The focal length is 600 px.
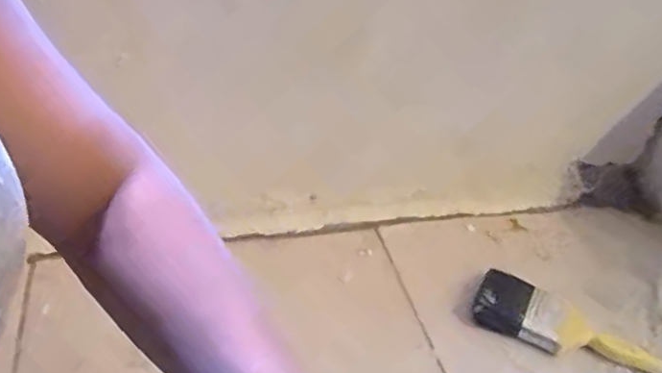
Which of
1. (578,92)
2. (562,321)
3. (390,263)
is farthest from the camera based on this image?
(578,92)

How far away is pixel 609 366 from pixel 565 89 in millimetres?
403

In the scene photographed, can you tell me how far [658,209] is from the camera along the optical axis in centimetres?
80.6

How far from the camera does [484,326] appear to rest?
0.645 m

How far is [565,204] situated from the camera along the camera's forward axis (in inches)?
33.52

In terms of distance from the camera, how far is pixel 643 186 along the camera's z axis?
0.813m

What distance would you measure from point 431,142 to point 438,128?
0.076ft

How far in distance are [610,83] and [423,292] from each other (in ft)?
1.341

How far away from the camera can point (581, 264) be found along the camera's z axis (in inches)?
28.75

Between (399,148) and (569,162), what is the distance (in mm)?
260

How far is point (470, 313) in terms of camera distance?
2.142 feet

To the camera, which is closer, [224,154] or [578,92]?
[224,154]

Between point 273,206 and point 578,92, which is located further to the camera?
point 578,92

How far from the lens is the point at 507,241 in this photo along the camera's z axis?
766 mm

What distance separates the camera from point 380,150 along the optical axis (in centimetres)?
76.6

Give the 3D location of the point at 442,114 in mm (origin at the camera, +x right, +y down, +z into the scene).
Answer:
(129, -84, 723)

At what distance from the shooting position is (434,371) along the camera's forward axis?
604 millimetres

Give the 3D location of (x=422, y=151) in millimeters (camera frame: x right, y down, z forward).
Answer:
(112, -43, 762)

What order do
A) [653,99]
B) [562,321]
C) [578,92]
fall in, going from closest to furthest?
[562,321], [653,99], [578,92]

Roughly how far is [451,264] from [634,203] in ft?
0.920

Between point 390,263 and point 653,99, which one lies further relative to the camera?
point 653,99

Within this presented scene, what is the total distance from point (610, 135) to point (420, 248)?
31.1cm

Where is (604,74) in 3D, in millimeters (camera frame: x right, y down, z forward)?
(368, -152, 858)
